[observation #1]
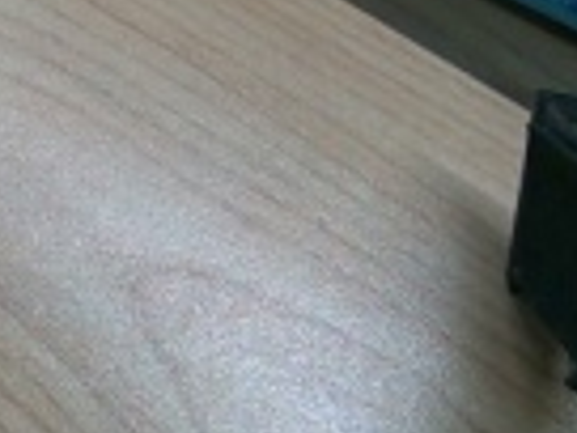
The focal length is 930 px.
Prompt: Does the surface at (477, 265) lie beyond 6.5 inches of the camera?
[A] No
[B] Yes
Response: A

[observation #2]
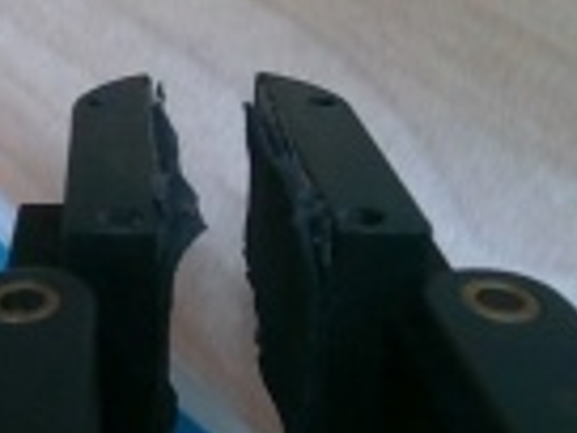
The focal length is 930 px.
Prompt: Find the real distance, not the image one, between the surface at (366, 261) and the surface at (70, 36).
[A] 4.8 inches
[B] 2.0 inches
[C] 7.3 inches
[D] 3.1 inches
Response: D

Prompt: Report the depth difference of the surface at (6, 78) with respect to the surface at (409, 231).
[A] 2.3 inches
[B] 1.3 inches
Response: A

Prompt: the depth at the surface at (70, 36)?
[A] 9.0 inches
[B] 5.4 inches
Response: B

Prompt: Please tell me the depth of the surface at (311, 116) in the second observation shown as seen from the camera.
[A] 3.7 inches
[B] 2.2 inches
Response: A

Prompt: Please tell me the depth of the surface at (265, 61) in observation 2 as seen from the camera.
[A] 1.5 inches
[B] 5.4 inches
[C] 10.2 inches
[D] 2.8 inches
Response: B

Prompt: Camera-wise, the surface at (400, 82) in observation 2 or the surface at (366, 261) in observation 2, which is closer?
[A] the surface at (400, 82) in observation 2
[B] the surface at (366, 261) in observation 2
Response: B

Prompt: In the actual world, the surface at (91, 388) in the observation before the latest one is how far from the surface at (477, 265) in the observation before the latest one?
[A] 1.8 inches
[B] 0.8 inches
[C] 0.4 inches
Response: A

